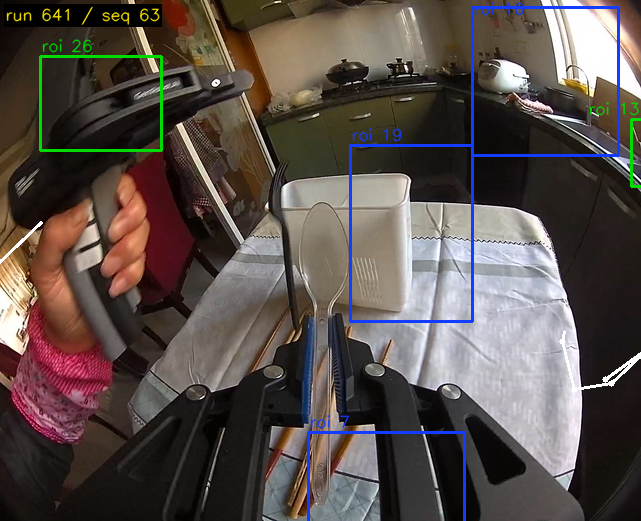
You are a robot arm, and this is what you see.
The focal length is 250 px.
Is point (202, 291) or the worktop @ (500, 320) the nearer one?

the worktop @ (500, 320)

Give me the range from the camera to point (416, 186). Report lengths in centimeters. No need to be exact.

approximately 172 cm

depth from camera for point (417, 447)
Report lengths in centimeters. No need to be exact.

approximately 5 cm

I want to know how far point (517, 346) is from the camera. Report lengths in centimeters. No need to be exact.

approximately 20 cm

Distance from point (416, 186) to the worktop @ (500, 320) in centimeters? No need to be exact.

approximately 171 cm

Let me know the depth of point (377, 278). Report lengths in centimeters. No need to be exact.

approximately 26 cm

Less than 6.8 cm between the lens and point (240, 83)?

nope

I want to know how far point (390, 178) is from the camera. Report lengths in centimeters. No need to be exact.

approximately 23 cm

